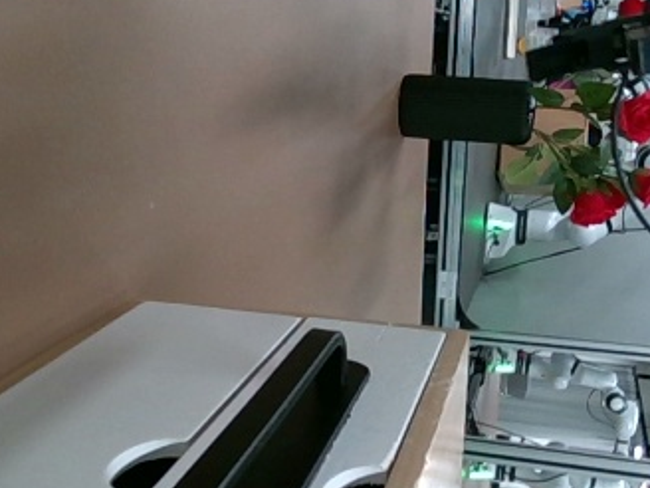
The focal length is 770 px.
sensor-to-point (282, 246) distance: 73.5 centimetres.
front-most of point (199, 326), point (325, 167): Point (199, 326).
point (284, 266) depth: 73.9 centimetres.
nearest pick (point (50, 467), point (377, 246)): Point (50, 467).
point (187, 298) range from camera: 55.1 centimetres.
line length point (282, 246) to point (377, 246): 40.8 centimetres.
